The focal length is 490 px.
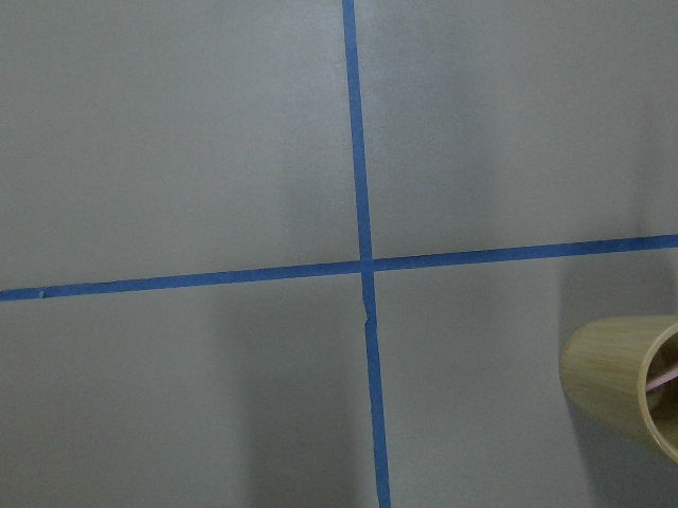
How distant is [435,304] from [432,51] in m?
0.22

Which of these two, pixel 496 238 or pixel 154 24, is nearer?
pixel 496 238

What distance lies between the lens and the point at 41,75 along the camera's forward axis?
460 mm

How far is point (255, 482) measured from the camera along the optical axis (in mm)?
395

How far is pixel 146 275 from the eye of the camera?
425 millimetres

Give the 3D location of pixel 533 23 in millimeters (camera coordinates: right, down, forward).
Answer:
(164, -194, 414)

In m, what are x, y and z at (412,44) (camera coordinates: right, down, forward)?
(0.063, -0.180, 0.424)

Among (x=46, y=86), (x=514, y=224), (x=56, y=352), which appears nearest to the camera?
(x=514, y=224)

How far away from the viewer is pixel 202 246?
0.42m

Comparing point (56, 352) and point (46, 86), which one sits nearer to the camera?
point (56, 352)

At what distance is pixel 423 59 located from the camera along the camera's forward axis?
42.1 cm

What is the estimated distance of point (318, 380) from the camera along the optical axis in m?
0.40

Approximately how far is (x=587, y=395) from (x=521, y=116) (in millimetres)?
223

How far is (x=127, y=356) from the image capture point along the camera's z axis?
0.42m

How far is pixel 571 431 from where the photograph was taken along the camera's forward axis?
14.71 inches

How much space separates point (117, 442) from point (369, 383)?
219 millimetres

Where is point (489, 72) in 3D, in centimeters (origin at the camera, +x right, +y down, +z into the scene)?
(12.6, -15.2, 41.4)

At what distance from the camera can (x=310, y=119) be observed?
42.6cm

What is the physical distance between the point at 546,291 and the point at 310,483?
24.1cm

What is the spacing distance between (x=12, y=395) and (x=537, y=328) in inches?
17.66

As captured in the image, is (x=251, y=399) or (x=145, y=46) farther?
(x=145, y=46)

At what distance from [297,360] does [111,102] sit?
0.29 metres

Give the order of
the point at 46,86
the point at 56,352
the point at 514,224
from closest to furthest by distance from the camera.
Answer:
the point at 514,224
the point at 56,352
the point at 46,86
